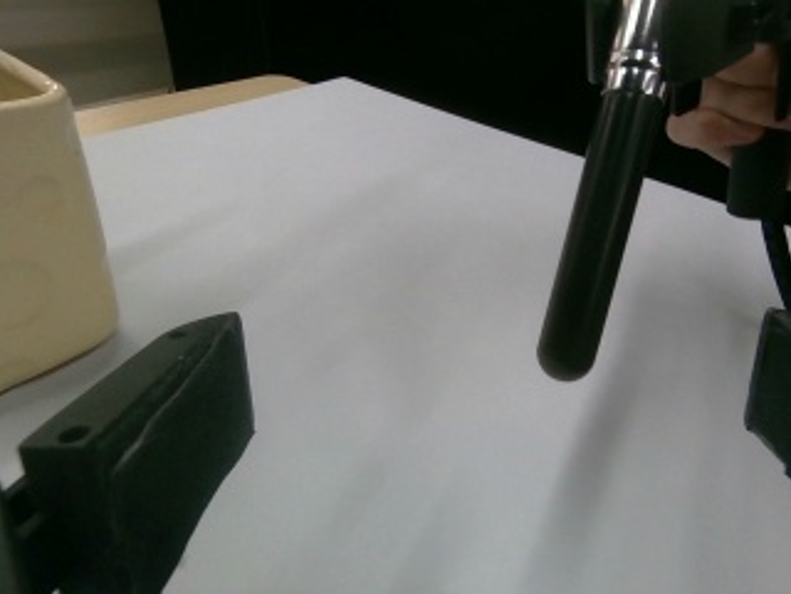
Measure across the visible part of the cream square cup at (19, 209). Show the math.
Real size ≈ 11.7 cm
Opposite edges: (19, 63), (19, 382)
Apparent size = 382 - 63 = 319 px
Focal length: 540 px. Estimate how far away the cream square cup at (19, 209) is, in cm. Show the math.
Depth = focal length · real size / apparent size = 540 · 11.7 / 319 = 19.8 cm
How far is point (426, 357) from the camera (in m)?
0.265
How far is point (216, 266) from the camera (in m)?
0.295
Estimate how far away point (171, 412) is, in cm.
6.9
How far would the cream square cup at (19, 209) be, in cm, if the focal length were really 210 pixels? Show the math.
Depth = focal length · real size / apparent size = 210 · 11.7 / 319 = 7.7 cm
